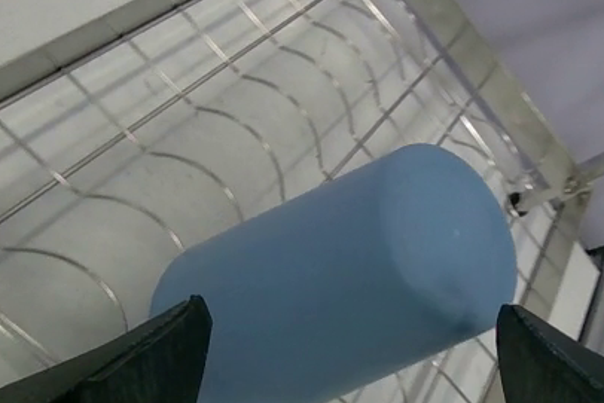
the light blue tumbler lateral offset from jaws	Right by 0.8 cm.
the dish rack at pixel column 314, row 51 approach depth from the gripper tips	30.2 cm.
sideways alignment to the dish rack	Left by 4.2 cm.
distance camera to the light blue tumbler	15.6 cm.
